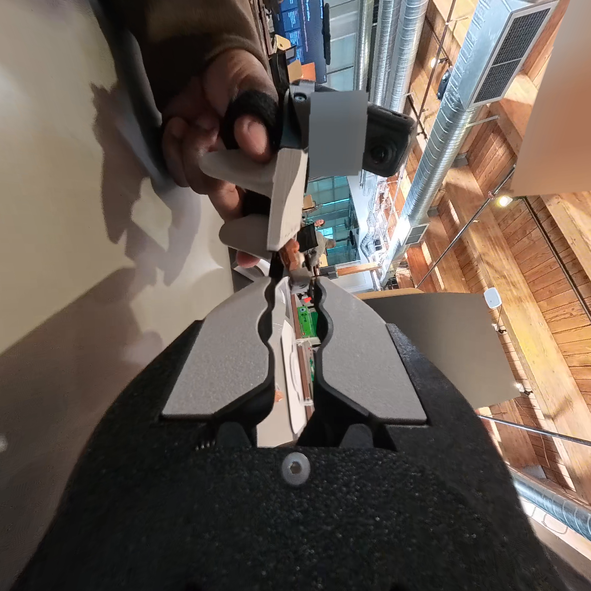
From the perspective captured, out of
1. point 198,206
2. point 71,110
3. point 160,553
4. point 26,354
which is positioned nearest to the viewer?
point 160,553

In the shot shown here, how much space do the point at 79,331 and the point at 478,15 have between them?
11.290 feet

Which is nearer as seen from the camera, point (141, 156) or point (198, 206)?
point (141, 156)

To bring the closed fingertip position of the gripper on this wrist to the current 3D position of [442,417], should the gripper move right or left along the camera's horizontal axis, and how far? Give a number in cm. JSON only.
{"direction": "right", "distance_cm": 3.8}

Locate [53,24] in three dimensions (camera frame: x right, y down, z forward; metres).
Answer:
(-0.121, -0.135, 0.124)

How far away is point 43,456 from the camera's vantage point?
88 millimetres

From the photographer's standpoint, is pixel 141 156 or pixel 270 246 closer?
pixel 270 246

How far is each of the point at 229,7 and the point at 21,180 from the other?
0.562 feet

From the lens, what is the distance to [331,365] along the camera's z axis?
0.255ft

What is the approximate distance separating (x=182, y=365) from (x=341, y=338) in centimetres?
5.3

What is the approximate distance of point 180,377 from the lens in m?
0.072

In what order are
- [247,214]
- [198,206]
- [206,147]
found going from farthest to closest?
[198,206], [247,214], [206,147]

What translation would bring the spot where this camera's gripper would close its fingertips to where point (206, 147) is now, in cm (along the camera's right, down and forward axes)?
(-6.2, -9.5, 2.8)

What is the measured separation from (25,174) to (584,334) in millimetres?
3957

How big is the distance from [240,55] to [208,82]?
1.08 inches

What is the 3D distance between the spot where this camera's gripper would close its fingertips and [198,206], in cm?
16.2

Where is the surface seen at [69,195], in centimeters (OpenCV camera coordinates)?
(-10.5, -4.7, 11.5)

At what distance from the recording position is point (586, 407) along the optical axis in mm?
2652

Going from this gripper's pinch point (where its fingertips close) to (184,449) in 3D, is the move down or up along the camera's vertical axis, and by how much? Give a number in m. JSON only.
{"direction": "down", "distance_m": 0.043}

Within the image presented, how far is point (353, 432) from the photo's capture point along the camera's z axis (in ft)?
0.196

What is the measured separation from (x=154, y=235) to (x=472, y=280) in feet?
17.191

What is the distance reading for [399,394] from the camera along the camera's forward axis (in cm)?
7.0

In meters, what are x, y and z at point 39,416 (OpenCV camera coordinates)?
(-0.092, 0.043, 0.089)

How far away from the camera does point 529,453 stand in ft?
11.708

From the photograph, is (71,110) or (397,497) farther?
(71,110)

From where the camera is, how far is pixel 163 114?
0.613 ft

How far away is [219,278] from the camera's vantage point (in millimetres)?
266
